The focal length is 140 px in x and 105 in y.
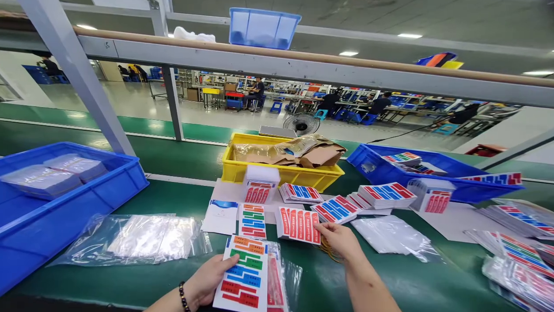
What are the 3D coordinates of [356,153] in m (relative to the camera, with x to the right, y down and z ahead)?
(0.482, -0.023, 1.080)

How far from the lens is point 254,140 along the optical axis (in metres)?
0.766

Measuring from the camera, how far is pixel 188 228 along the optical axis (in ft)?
1.156

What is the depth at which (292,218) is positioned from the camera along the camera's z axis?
0.441 metres

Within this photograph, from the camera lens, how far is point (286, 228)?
416 millimetres

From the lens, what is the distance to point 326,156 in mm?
598

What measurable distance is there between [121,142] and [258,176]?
0.479 m

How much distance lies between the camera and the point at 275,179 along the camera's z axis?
0.495m

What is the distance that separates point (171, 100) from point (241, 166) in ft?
2.022

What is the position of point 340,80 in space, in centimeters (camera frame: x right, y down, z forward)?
(13.4, -22.4, 36.9)

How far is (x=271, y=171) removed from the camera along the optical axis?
51.3 cm

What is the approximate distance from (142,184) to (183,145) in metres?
0.450

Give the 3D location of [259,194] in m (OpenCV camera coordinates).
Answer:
(-0.063, 0.182, 0.502)

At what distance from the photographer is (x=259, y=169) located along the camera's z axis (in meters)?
0.506

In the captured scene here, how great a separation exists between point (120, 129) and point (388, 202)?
39.31 inches

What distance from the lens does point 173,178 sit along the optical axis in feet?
1.621

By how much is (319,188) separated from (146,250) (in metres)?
0.679

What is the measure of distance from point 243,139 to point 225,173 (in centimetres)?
29.7
